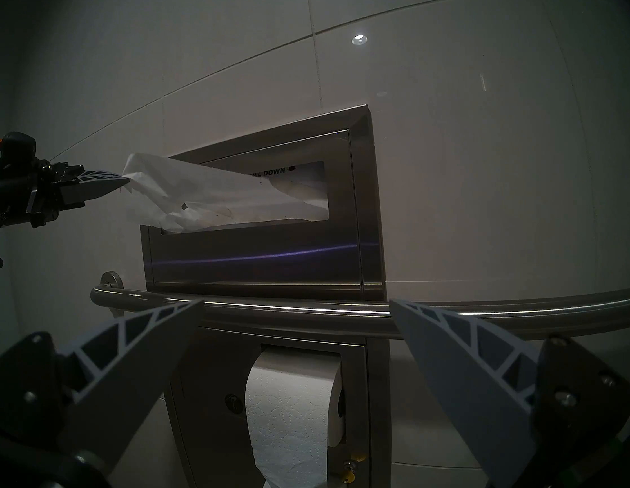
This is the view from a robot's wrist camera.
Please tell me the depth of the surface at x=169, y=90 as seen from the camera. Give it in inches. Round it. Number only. 17
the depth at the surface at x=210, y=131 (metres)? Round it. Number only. 0.41
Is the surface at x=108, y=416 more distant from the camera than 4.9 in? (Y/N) N
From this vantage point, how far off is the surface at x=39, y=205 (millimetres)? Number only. 246
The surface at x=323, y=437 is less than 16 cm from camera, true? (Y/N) N
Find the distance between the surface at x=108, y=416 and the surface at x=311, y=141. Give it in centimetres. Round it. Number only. 34
